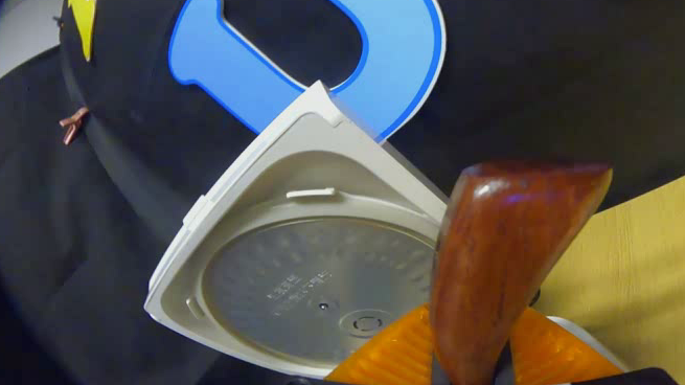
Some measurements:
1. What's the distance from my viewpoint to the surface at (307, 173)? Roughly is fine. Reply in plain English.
152 mm, roughly.
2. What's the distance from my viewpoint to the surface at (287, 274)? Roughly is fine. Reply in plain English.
187 mm, roughly.
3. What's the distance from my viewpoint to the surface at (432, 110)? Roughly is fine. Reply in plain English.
296 mm, roughly.
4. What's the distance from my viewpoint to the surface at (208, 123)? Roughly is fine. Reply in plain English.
429 mm, roughly.
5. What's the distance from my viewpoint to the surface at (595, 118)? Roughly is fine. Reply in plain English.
239 mm, roughly.
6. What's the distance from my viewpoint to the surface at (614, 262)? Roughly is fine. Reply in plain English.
326 mm, roughly.
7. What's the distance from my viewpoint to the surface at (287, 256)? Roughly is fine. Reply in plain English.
Roughly 180 mm.
